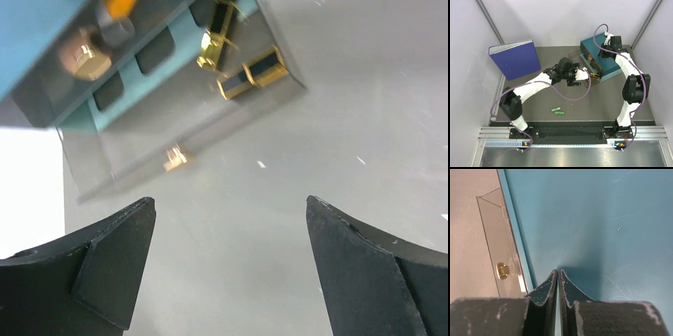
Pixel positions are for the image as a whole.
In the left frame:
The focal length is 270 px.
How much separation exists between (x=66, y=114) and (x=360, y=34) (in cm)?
38.2

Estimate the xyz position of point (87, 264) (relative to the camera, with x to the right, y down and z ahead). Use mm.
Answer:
(-42, 29, 82)

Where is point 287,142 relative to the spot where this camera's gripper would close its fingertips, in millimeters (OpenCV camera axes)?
(66, -49, 160)

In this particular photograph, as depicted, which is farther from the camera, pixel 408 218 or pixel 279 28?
pixel 279 28

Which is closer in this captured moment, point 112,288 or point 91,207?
point 112,288

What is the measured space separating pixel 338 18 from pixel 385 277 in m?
0.282

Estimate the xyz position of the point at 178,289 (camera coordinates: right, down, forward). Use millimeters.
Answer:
(-71, 177, 397)

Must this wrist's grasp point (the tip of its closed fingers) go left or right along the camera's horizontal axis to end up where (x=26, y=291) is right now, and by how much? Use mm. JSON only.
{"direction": "left", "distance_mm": 44}

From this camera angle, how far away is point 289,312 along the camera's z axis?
12.58 inches

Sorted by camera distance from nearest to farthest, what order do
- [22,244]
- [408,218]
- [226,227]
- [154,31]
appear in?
1. [408,218]
2. [154,31]
3. [226,227]
4. [22,244]

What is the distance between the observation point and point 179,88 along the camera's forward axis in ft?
1.228

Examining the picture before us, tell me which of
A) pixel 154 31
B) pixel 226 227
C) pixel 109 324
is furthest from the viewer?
pixel 226 227

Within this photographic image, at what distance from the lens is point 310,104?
294mm

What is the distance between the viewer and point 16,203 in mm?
470

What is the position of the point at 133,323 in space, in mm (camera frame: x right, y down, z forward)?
(-156, 256, 449)

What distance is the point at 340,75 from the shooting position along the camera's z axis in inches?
10.95

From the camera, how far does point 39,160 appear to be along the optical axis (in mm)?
497

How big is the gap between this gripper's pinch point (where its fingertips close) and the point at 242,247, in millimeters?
211

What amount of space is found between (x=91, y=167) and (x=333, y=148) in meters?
0.381

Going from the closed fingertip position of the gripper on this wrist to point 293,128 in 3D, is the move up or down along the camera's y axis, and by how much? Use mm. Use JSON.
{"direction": "up", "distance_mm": 65}

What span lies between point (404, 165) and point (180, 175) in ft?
0.870

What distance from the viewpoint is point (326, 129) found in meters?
0.288

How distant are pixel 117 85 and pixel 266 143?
0.264 metres

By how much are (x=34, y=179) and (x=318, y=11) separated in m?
0.525

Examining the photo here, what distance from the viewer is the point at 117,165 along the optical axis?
0.442m

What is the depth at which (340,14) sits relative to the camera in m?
0.274

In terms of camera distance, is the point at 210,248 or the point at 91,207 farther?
the point at 91,207
